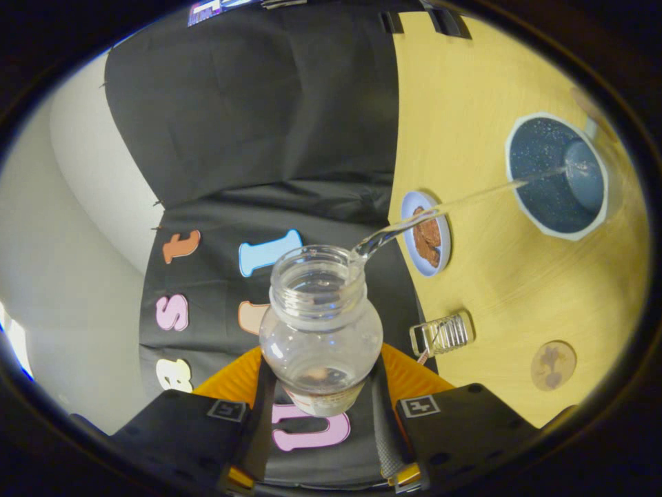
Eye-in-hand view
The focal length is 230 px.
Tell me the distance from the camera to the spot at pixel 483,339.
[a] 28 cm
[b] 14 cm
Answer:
a
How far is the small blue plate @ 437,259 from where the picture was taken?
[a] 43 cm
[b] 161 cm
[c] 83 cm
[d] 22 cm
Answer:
a
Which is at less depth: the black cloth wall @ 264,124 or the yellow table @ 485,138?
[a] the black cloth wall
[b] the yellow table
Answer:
b
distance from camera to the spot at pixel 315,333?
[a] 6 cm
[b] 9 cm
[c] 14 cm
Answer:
b
